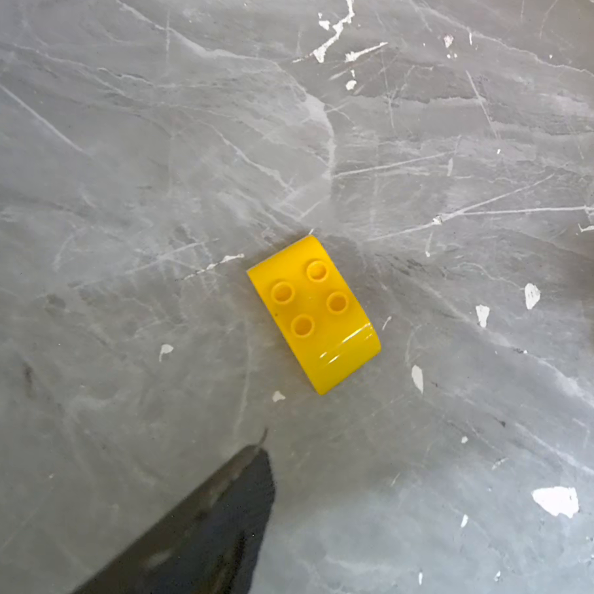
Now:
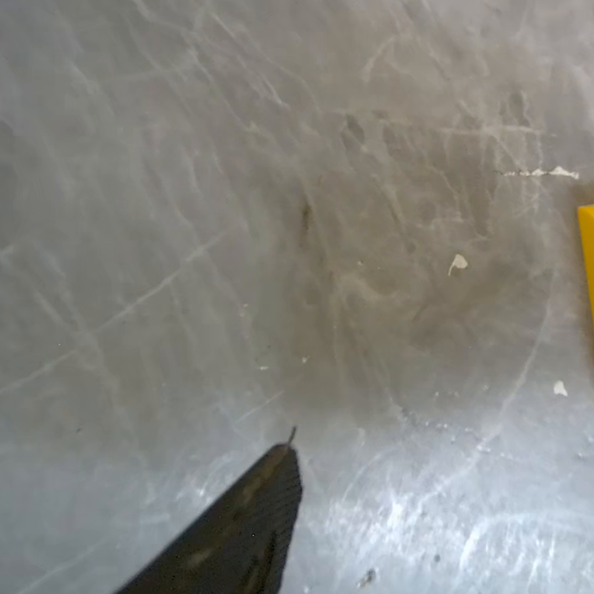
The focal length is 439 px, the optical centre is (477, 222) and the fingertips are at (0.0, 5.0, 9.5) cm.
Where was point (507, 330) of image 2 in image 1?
[220, 376]
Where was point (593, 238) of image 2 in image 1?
[253, 285]
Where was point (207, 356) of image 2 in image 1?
out of view
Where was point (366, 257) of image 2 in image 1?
[87, 380]
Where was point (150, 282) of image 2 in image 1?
out of view
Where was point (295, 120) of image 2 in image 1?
[4, 316]
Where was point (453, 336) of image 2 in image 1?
[176, 401]
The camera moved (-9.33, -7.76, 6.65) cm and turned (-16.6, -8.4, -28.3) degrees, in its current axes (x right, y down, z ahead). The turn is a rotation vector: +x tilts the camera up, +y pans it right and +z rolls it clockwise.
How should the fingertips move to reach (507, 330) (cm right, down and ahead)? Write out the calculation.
Match in image 1: (220, 376)
Lens distortion: small
Corrected for the turn = (220, 376) rotated by (16.6, 8.4, 28.3) degrees = (294, 131)
Parallax in x = 294 - 507 = -213 px
Pixels from centre = 294 - 477 = -183 px
Depth = (focal length · move right - pixels from centre · move ahead) / parallax = (439 · (-9.33) - (-183) · 6.65) / (-213) = (-4095.87 - (-1216.95)) / (-213) = -2878.92 / (-213) = 13.5 cm
Right of the camera ≈ 0.9 cm
Down from the camera ≈ 3.1 cm
Offset = (right, down, depth) - fingertips = (0.9, 3.1, 13.5) - (0.0, 5.0, 9.5) = (0.9, -1.9, 4.0) cm
Would the fingertips close on that exact spot? no
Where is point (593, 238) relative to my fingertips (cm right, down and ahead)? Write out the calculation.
Match in image 1: (253, 285)
Lens distortion: small
Corrected for the turn = (253, 285) rotated by (16.6, 8.4, 28.3) degrees = (349, 66)
Parallax in x = 349 - 593 = -244 px
Pixels from centre = 349 - 477 = -128 px
Depth = (focal length · move right - pixels from centre · move ahead) / parallax = (439 · (-9.33) - (-128) · 6.65) / (-244) = (-4095.87 - (-851.2)) / (-244) = -3244.67 / (-244) = 13.3 cm
Right of the camera = (x - centre x) · depth / focal length = (593 - 477) · 13.3 / 439 = 3.5 cm
Down from the camera = (y - centre y) · depth / focal length = (238 - 222) · 13.3 / 439 = 0.5 cm
Offset = (right, down, depth) - fingertips = (3.5, 0.5, 13.3) - (0.0, 5.0, 9.5) = (3.5, -4.5, 3.8) cm
Would the fingertips close on that exact spot? no
